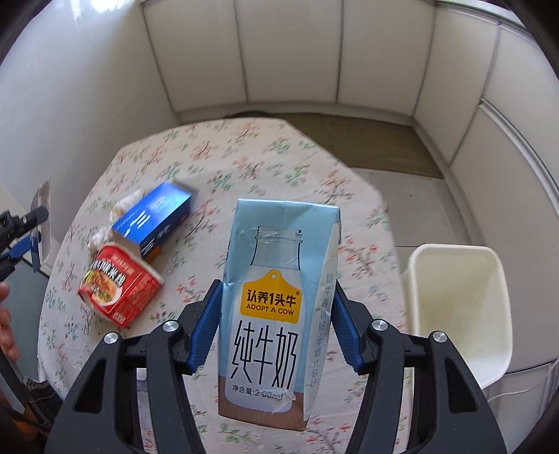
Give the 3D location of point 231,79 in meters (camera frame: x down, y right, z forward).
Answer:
(-0.656, -0.194, 0.749)

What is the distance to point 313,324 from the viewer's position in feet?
0.269

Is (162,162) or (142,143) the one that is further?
(142,143)

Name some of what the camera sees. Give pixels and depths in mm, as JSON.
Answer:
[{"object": "floral tablecloth", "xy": [280, 168], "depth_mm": 335}]

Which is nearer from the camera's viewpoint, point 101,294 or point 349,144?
point 101,294

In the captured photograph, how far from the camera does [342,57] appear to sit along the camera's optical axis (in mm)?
623

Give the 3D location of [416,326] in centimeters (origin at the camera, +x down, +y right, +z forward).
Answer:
(10.8, 16.1, 19.0)

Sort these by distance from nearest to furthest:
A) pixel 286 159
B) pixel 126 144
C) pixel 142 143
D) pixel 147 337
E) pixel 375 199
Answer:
pixel 147 337 < pixel 375 199 < pixel 286 159 < pixel 142 143 < pixel 126 144

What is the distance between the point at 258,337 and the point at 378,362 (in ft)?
0.164

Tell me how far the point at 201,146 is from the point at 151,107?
25.06 inches

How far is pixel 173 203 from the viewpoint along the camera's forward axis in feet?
0.844

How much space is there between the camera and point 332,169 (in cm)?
32.8

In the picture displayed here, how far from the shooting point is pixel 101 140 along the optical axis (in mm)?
484

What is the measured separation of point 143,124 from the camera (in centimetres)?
68.4

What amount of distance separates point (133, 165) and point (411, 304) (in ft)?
1.798

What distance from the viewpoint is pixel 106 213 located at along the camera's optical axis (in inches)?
12.22

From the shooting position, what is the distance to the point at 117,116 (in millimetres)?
526

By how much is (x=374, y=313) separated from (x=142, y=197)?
0.378m
